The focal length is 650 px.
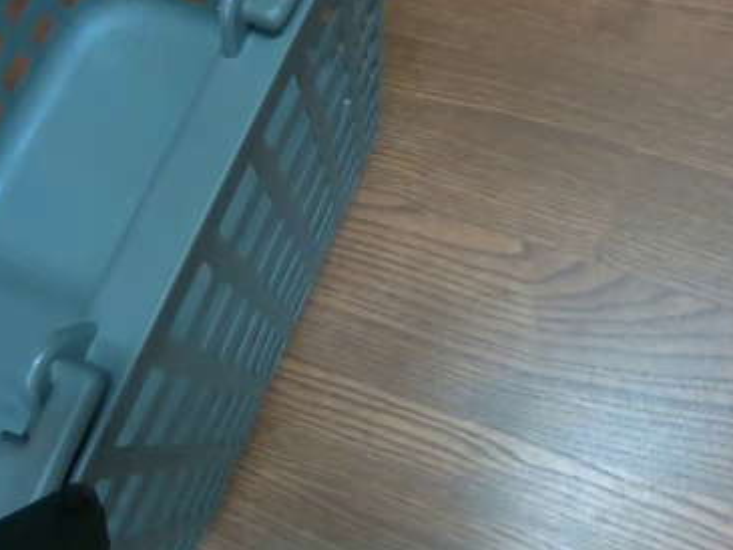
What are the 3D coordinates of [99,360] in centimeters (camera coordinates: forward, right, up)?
(13.7, -5.3, -1.7)

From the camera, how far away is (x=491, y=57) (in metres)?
0.470

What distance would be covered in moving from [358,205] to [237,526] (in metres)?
0.218

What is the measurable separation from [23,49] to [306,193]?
27.8 centimetres

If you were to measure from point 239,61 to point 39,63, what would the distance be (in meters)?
0.377

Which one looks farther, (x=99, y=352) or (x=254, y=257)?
(x=254, y=257)

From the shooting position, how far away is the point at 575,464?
38.5 centimetres

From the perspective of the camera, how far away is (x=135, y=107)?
1.537ft

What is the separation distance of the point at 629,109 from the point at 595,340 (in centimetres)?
16.9

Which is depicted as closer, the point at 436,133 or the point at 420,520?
the point at 420,520

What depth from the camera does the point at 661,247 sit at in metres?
0.416

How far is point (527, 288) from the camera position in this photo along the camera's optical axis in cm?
42.0

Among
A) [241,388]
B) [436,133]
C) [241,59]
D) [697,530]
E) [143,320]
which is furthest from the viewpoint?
[436,133]

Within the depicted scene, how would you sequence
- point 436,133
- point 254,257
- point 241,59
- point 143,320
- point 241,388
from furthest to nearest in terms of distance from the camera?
point 436,133, point 241,388, point 254,257, point 241,59, point 143,320

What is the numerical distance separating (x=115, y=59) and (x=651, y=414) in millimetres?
435

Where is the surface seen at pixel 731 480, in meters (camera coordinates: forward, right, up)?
(0.371, 0.222, -0.125)

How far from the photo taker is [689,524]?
1.206 ft

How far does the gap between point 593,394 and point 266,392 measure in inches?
7.88

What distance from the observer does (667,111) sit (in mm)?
443

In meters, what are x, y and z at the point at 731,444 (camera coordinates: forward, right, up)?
(0.377, 0.225, -0.105)

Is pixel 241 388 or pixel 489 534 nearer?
pixel 241 388

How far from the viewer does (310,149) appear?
27.3cm

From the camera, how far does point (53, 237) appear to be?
1.473ft
